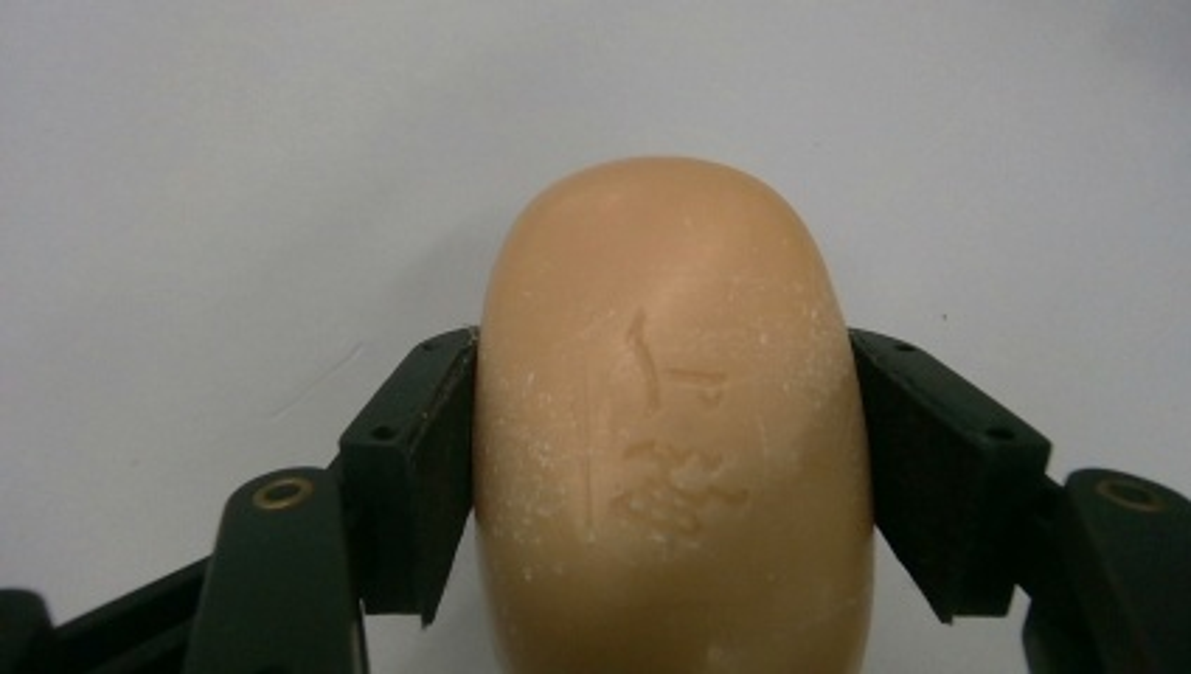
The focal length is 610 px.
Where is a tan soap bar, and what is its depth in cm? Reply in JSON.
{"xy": [675, 501], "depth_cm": 6.9}
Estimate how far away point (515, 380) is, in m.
0.077
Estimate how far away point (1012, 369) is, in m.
0.141
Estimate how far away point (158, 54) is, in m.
0.172
